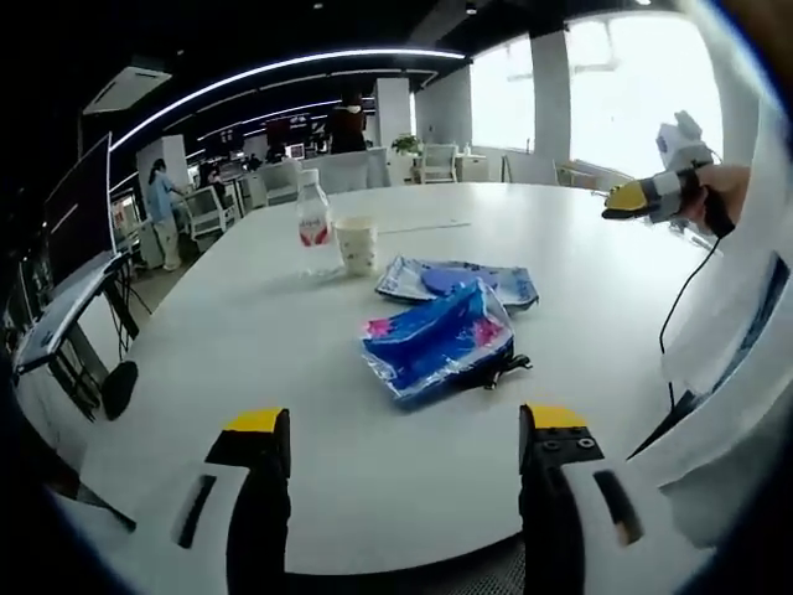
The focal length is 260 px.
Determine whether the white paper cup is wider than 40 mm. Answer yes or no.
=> Yes.
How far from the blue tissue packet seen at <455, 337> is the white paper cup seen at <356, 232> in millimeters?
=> 219 mm.
